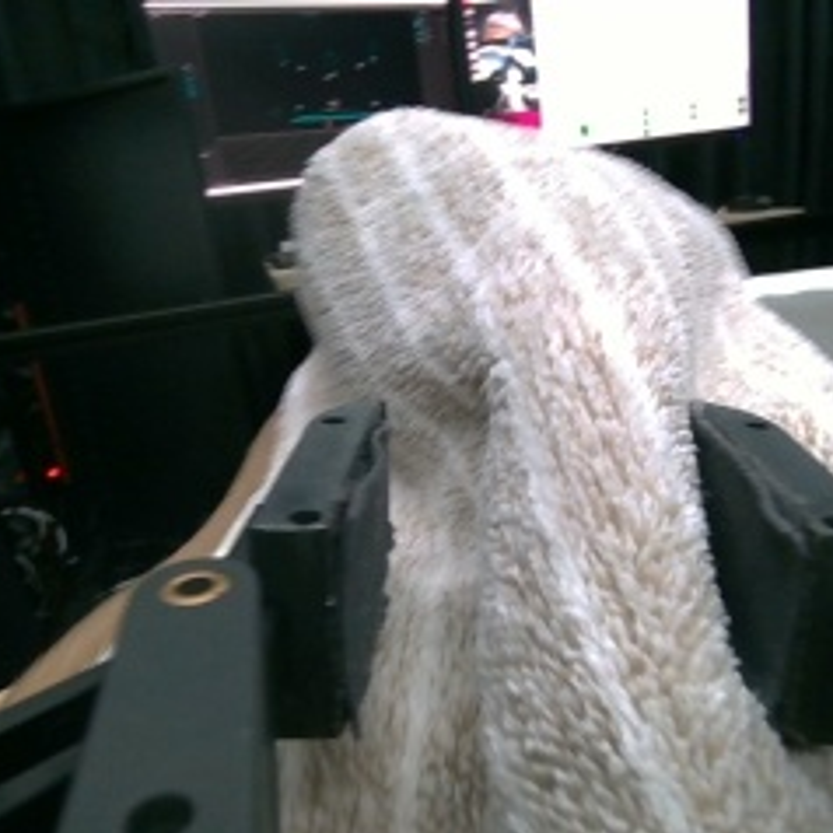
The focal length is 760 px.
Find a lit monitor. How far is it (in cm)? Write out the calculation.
Pixel: (631, 57)
Edge pixels: (470, 71), (747, 71)
Span in pixels = 747 - 470 = 277 px
Actual span ≈ 59.4 cm
Depth = focal length · actual span / span in pixels = 760 · 59.4 / 277 = 163.0 cm
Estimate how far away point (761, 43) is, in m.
1.589
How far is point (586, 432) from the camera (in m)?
0.092
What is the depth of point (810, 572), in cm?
7.3
